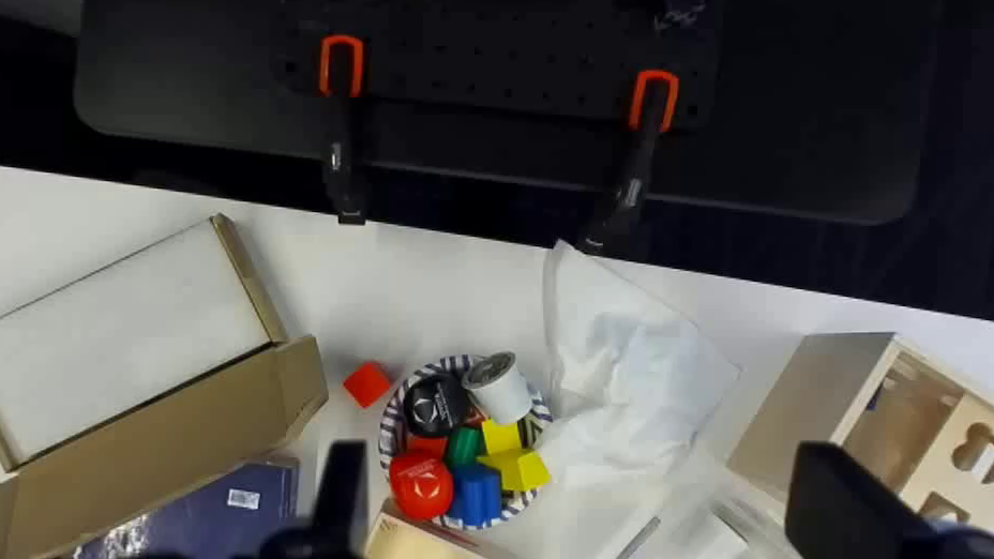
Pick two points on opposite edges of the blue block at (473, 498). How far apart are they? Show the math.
Real size ≈ 5.2 cm
Edges: (473, 464), (473, 525)
Size in the image = 525 − 464 = 61 px
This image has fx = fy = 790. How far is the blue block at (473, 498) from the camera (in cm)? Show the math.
Distance = focal length × real size ÷ size in the image = 790 × 5.2 ÷ 61 = 67.3 cm
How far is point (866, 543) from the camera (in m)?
0.131
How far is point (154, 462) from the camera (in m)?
0.584
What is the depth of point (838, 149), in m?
0.553
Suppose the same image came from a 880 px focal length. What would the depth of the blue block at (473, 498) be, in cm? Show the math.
Distance = focal length × real size ÷ size in the image = 880 × 5.2 ÷ 61 = 75.0 cm
